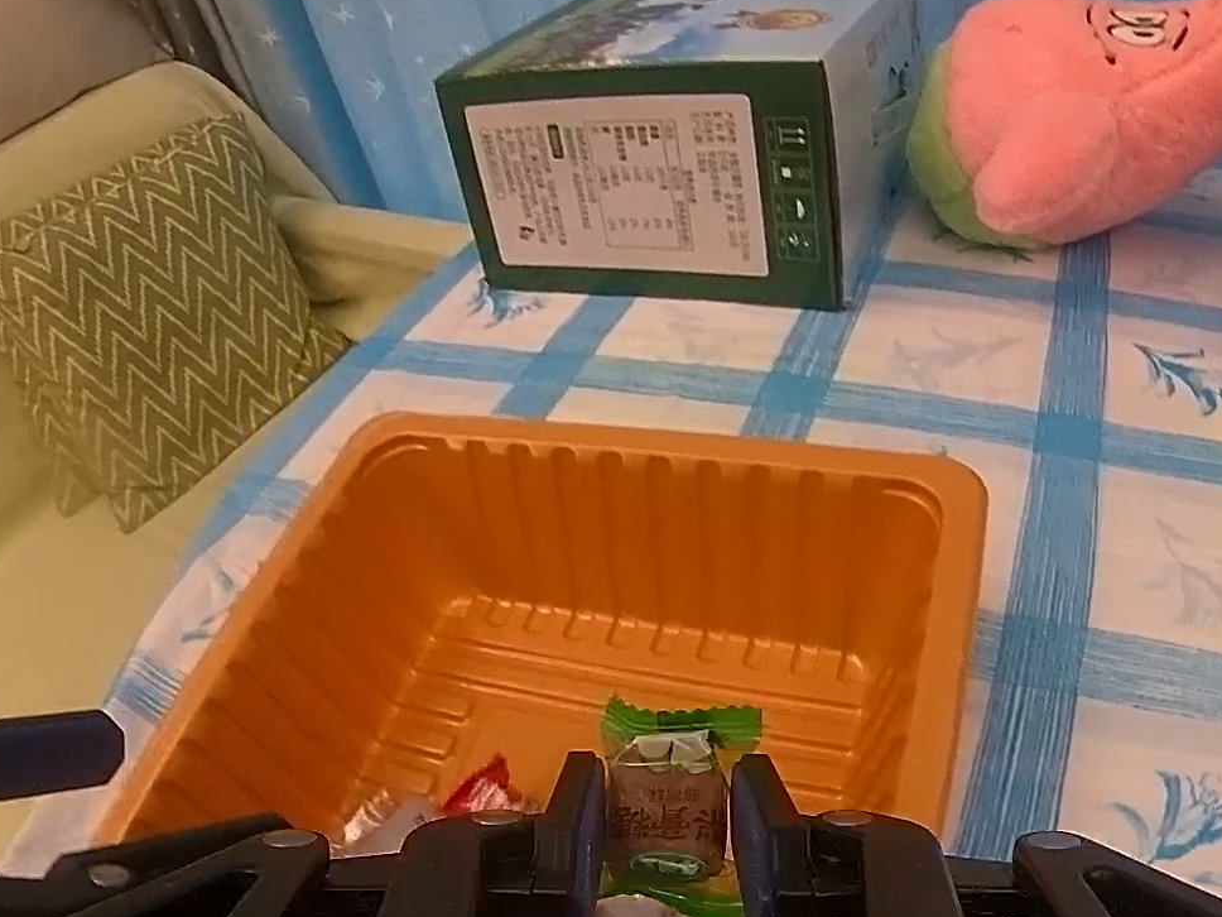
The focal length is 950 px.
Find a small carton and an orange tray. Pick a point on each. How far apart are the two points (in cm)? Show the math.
Small carton: pixel (701, 130), depth ≈ 39.7 cm
Orange tray: pixel (468, 581), depth ≈ 34.6 cm
Gap across the image ≈ 22.0 cm
Depth gap = 39.7 - 34.6 = 5.1 cm
Total distance = √(gap across the image² + depth gap²) = √(22.0² + 5.1²) = 22.6 cm
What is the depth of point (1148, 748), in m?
0.26
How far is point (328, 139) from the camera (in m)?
1.18
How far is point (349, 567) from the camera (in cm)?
30.6
